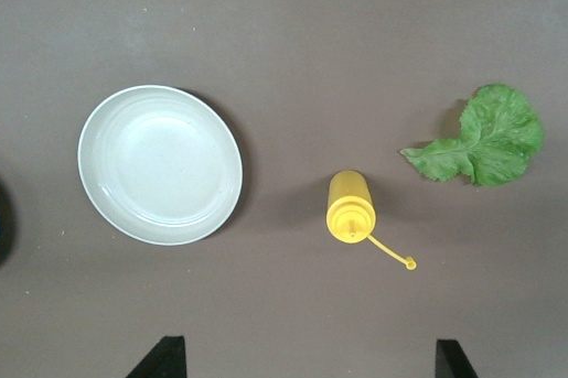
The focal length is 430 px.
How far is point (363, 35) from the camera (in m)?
0.499
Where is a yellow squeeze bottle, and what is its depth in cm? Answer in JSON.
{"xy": [351, 207], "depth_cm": 40.4}
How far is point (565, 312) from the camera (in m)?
0.595
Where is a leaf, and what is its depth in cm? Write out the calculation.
Location: (495, 147)
Opposite edges: (439, 180), (531, 108)
Size in pixels = √((531 - 439)² + (180 - 108)²) = 117 px
Real size ≈ 14.0 cm
Distance = focal length · real size / size in pixels = 430 · 14.0 / 117 = 51.5 cm
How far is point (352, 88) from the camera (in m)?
0.514
